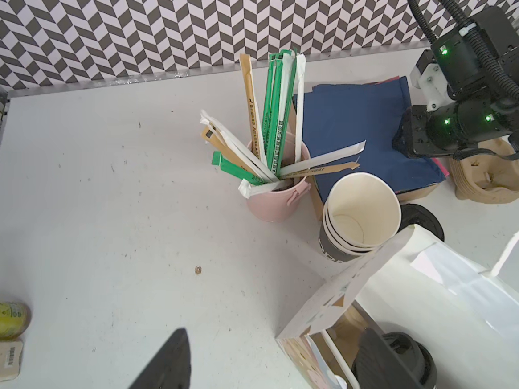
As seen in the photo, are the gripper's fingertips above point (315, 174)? no
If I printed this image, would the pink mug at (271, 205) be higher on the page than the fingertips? yes
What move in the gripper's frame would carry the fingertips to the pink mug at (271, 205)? right 1.8 centimeters, then down 15.7 centimeters, then forward 30.7 centimeters
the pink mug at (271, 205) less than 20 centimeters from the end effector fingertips no
